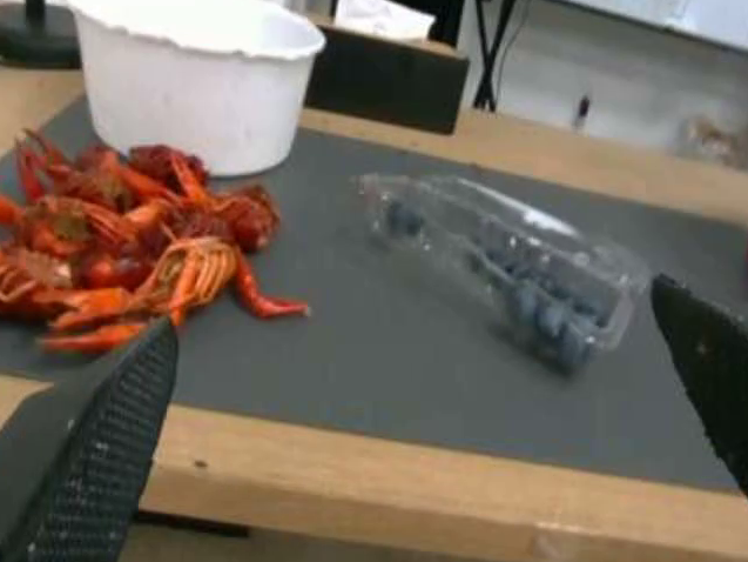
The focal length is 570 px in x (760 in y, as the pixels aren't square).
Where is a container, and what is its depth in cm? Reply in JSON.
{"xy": [194, 67], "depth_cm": 44.7}
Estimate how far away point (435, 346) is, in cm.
37.5
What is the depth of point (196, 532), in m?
1.179
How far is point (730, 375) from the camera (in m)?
0.095
